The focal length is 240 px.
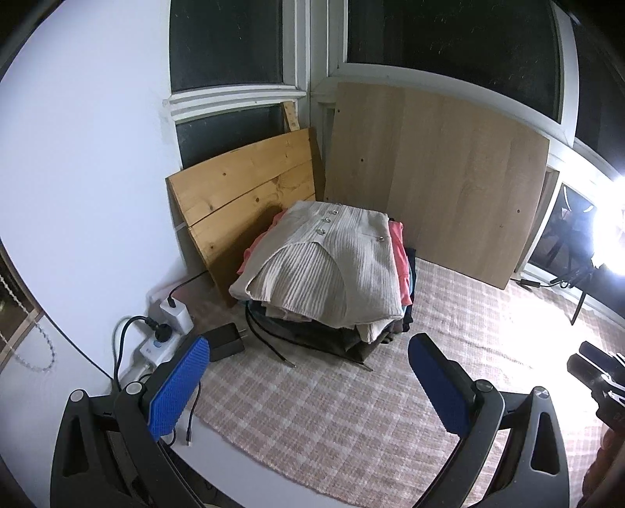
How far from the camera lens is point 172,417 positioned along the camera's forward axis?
6.4 centimetres

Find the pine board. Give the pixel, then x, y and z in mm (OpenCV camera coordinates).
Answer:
(242, 195), at (-139, -137, 466)

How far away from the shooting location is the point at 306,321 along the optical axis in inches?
14.06

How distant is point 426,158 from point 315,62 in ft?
1.391

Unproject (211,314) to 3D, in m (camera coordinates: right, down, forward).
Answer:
(-0.201, 0.105, 0.453)

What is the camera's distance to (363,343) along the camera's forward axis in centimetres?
34.9

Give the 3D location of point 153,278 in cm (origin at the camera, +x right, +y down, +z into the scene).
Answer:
(-29.2, 2.8, 37.9)

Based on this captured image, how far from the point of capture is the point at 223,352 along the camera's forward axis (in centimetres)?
36.9

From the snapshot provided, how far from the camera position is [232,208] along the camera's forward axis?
1.488 ft

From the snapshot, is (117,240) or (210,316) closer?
(117,240)

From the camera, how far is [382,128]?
0.496 metres

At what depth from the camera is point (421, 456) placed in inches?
9.09

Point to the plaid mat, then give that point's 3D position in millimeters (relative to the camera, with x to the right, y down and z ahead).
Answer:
[352, 410], at (60, 214, 299)

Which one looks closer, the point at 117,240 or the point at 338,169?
the point at 117,240

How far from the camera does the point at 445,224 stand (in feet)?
1.662

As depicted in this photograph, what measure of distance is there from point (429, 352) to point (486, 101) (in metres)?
0.614

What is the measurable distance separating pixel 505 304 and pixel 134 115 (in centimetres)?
85.0

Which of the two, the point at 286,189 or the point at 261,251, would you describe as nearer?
the point at 261,251

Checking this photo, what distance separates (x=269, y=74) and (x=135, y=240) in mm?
536
